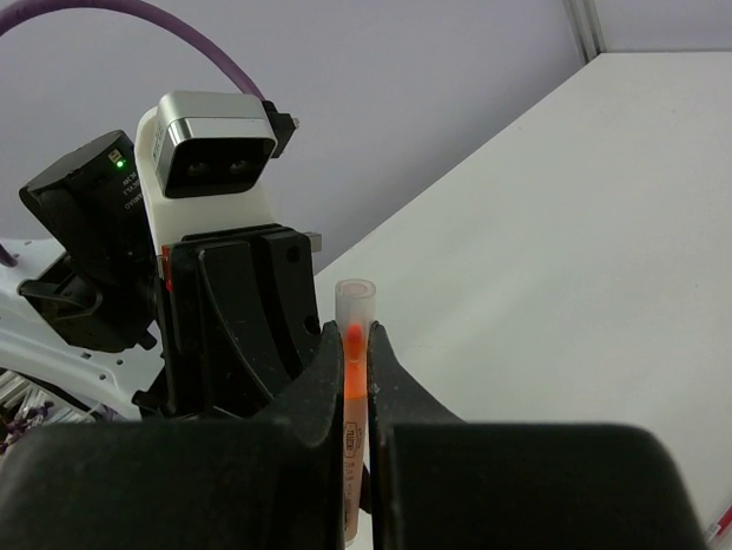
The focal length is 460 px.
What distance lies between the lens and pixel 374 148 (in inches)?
28.89

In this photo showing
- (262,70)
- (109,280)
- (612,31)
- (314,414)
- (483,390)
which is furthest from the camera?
(612,31)

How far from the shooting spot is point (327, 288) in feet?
2.224

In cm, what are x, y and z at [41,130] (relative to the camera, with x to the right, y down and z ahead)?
(-41.0, -18.3, 57.5)

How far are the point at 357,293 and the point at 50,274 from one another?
0.888 feet

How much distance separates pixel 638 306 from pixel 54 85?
68.9cm

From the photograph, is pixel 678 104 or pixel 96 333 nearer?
pixel 96 333

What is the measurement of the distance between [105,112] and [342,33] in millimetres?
336

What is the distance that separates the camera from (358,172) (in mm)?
741

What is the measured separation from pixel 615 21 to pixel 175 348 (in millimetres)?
818

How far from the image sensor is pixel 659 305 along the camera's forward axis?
377 millimetres

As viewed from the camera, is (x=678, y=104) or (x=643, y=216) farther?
(x=678, y=104)

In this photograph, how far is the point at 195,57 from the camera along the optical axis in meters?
0.597

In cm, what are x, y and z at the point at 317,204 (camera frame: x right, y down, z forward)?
(-7.7, -11.2, 74.0)

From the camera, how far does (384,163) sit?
0.750 m

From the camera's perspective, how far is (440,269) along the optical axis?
0.564 m

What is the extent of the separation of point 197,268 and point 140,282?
0.338ft

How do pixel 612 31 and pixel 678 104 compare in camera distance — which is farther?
pixel 612 31

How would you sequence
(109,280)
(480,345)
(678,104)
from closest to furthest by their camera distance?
(109,280), (480,345), (678,104)

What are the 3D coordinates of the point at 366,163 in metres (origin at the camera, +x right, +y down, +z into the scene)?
(0.000, -0.178, 0.740)

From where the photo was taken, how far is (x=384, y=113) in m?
0.717

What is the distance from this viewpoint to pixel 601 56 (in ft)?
2.417

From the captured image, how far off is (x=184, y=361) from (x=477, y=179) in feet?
1.806
